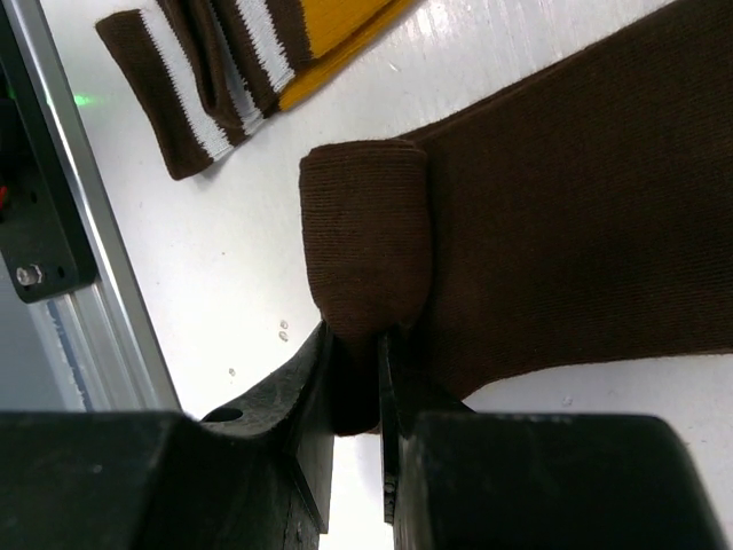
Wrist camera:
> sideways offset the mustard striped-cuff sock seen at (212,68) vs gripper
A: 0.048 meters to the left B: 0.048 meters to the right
A
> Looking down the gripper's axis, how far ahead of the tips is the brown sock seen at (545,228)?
0.008 meters.
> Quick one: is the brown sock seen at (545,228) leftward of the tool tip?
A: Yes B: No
B
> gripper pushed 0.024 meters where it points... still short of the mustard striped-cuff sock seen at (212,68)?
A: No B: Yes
B
